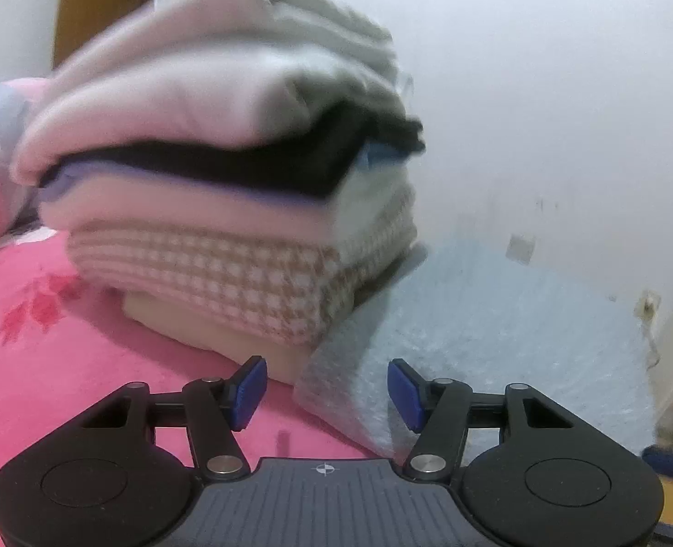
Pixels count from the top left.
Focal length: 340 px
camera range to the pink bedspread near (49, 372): 19.8cm.
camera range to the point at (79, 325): 25.3cm.
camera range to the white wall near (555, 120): 82.6cm.
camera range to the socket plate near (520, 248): 106.9cm.
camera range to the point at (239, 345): 21.4cm.
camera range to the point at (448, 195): 113.3cm.
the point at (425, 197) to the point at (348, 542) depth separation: 113.9cm.
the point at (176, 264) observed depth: 18.5cm.
